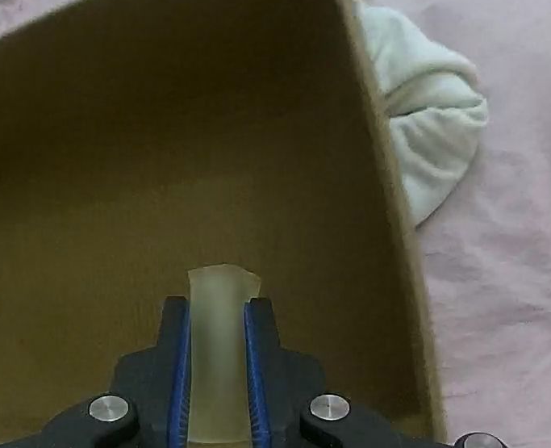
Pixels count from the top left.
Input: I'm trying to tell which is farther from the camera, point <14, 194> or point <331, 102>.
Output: point <14, 194>
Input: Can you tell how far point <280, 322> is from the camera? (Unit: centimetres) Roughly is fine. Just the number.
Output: 23
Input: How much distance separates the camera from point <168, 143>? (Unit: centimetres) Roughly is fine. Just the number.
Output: 27
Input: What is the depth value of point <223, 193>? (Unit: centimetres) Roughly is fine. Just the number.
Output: 25
